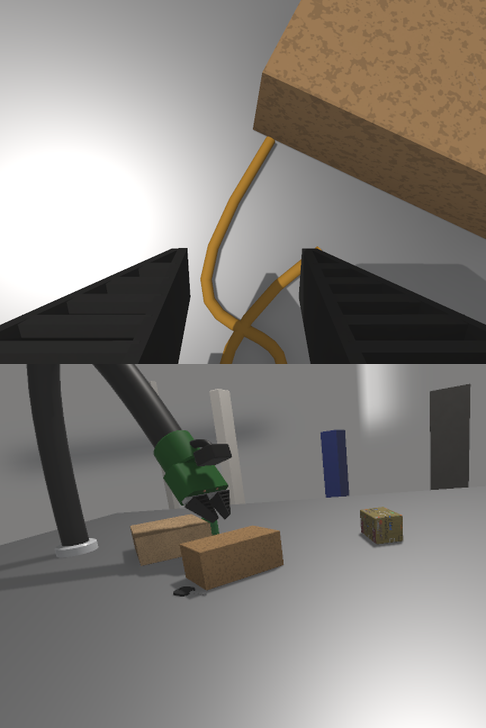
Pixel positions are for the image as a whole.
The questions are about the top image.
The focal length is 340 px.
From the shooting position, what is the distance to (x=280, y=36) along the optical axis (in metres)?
0.18

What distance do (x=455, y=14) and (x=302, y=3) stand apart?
0.185ft

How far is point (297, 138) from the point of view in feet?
0.49

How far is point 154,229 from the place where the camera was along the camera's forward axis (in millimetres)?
152

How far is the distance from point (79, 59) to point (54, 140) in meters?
0.04

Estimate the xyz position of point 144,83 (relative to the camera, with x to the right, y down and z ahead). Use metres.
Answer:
(-0.049, -0.049, 0.168)

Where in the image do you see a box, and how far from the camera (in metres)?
(432,106), 0.113 metres

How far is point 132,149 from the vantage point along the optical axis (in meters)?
0.16

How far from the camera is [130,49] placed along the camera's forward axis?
0.566ft

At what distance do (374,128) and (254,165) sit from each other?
0.06 meters

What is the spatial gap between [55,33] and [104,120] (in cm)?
5.5

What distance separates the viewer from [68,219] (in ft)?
0.50

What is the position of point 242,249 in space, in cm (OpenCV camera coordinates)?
(0.0, 3.0, 15.1)

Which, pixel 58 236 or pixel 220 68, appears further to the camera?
pixel 220 68

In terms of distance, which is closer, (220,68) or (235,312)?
(235,312)

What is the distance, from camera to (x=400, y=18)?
4.77 inches

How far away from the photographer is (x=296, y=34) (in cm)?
11.8
